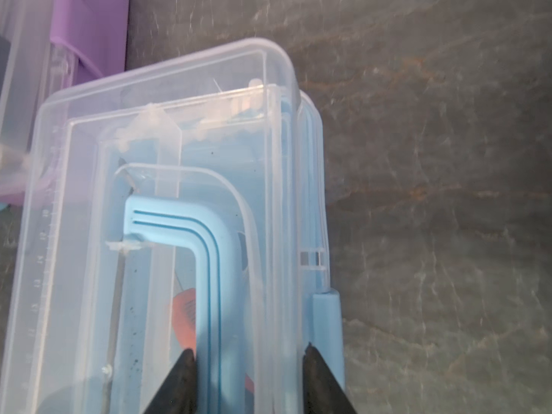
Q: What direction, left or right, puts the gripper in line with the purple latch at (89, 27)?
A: left
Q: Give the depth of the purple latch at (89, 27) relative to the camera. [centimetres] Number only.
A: 22.6
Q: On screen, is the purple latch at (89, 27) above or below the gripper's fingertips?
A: above
